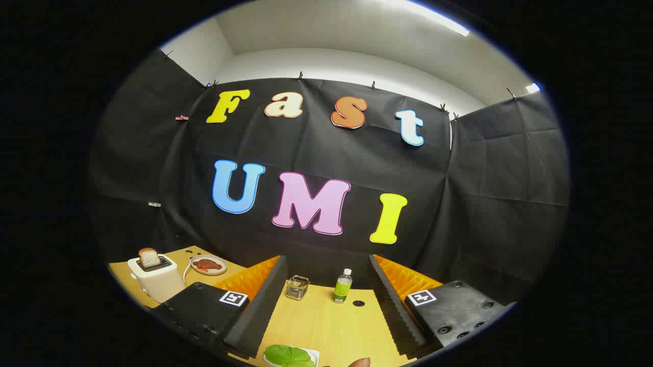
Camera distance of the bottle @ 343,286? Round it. It's 55 centimeters away.
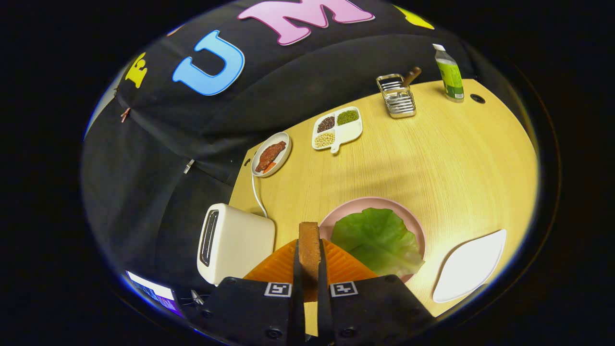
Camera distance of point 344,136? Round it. It's 40 centimeters away.
